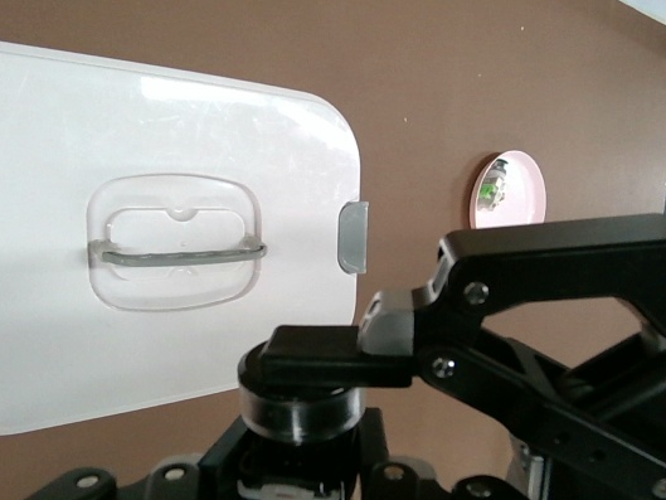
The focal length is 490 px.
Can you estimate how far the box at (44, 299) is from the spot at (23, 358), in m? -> 0.039 m
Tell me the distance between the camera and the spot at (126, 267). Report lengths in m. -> 0.336 m
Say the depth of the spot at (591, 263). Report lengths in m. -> 0.105 m
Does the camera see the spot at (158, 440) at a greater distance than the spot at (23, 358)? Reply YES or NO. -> YES
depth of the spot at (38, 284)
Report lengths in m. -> 0.305 m
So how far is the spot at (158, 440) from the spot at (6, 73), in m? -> 0.381 m
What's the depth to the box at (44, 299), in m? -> 0.308 m
